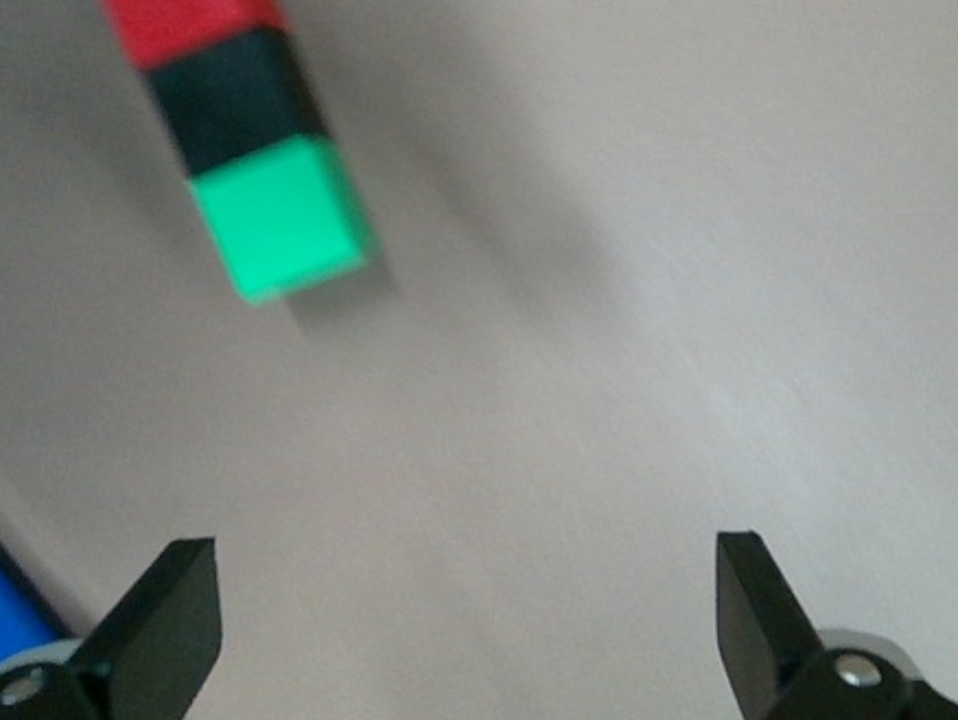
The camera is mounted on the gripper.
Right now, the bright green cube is 11.2 centimetres from the gripper tips.
